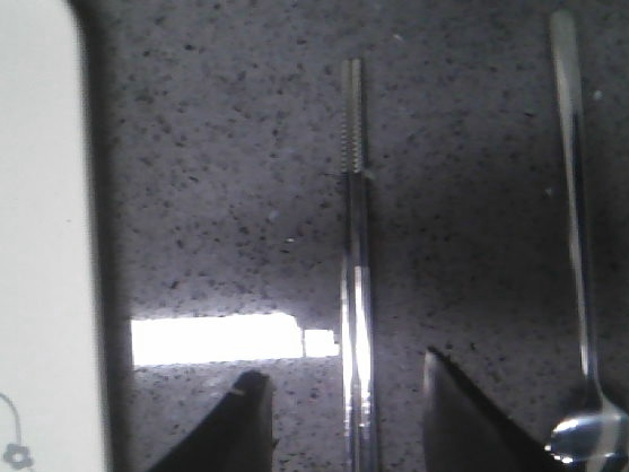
range to the spoon at (595, 440) from gripper tips = 141 millimeters
